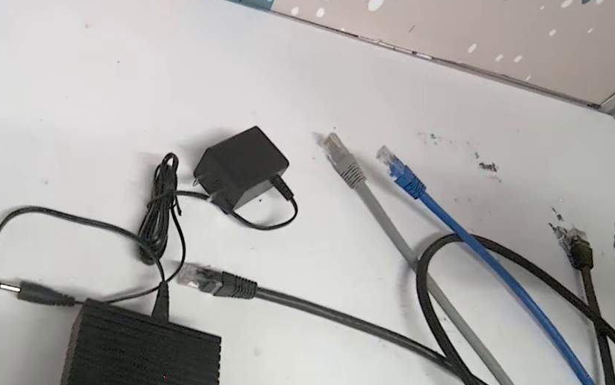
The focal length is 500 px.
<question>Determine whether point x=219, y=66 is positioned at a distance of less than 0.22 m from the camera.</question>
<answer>no</answer>
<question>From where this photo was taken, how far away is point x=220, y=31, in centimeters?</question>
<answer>It's 43.4 cm away.</answer>
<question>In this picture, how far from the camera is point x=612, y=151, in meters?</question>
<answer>0.736 m from the camera.</answer>
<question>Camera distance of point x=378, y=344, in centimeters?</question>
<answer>Roughly 31.9 cm from the viewpoint.</answer>
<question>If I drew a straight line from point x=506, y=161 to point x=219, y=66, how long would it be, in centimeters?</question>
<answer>That's roughly 31.0 cm.</answer>
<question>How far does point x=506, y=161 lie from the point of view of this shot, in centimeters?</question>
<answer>About 56.6 cm from the camera.</answer>
